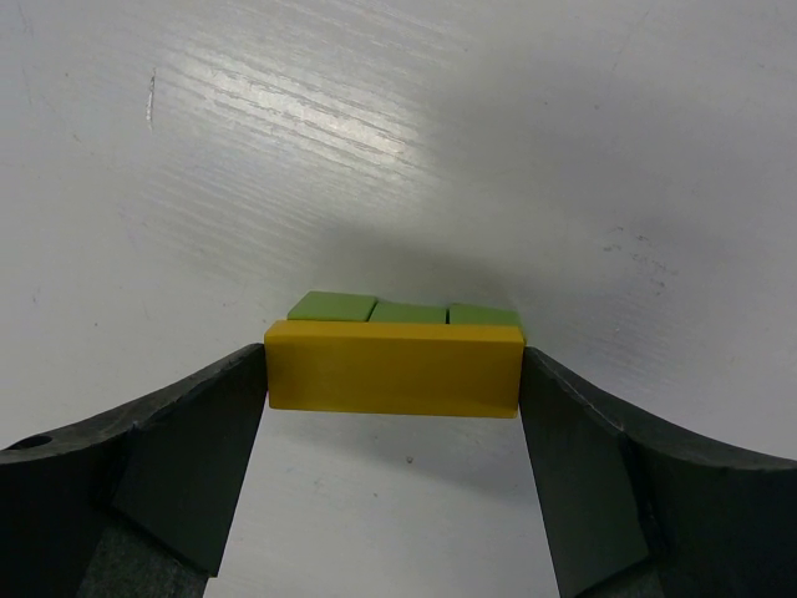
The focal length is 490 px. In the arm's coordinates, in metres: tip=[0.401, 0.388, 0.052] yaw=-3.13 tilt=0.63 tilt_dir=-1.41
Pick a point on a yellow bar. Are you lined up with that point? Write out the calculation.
Yellow bar: pixel (328, 366)
Where the gripper would land, going straight down: (390, 358)
Gap right in the picture: about -0.017 m
Gap up in the picture: about -0.001 m
Picture right, in the arm's axes = (cos(yaw), sin(yaw)) = (cos(-3.13), sin(-3.13)) = (-1.000, -0.012)
Picture up, in the arm's axes = (-sin(yaw), cos(yaw)) = (0.012, -1.000)
Move = gap right * picture right + gap up * picture up = -0.017 * (-1.000, -0.012) + (-0.001) * (0.012, -1.000) = (0.017, 0.001) m
New position = tip + move = (0.401, 0.388) + (0.017, 0.001) = (0.418, 0.389) m
Distance to move = sqrt(0.017^2 + 0.001^2) = 0.017 m
Lined up (within 0.02 m)? 0.017 < 0.02, so yes
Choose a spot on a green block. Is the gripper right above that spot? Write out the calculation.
Green block: pixel (321, 305)
Where the gripper would land, going straight down: (390, 358)
Gap right in the picture: about -0.025 m
Gap up in the picture: about 0.012 m
Picture right, in the arm's axes = (cos(yaw), sin(yaw)) = (cos(-3.13), sin(-3.13)) = (-1.000, -0.012)
Picture up, in the arm's axes = (-sin(yaw), cos(yaw)) = (0.012, -1.000)
Move = gap right * picture right + gap up * picture up = -0.025 * (-1.000, -0.012) + 0.012 * (0.012, -1.000) = (0.025, -0.012) m
New position = tip + move = (0.401, 0.388) + (0.025, -0.012) = (0.426, 0.376) m
Distance to move = sqrt(0.025^2 + (-0.012)^2) = 0.028 m
Lined up (within 0.02 m)? 0.028 >= 0.02, so no
